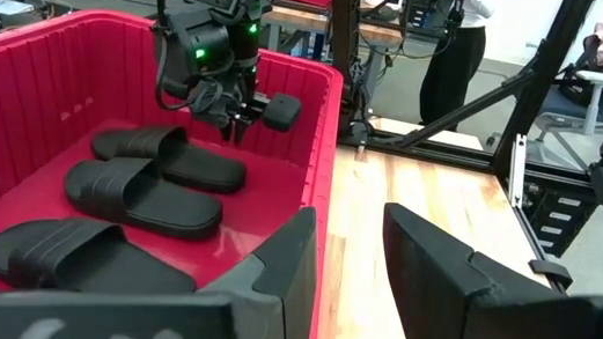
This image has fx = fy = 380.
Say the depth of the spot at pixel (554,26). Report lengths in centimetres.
66.1 cm

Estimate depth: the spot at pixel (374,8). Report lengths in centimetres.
212.0 cm

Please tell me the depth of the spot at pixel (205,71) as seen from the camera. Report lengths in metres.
0.418 m

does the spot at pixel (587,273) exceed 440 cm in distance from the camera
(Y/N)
N

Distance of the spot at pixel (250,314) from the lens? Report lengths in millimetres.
38 mm

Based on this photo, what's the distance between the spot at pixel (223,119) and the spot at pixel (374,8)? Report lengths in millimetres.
1945 mm

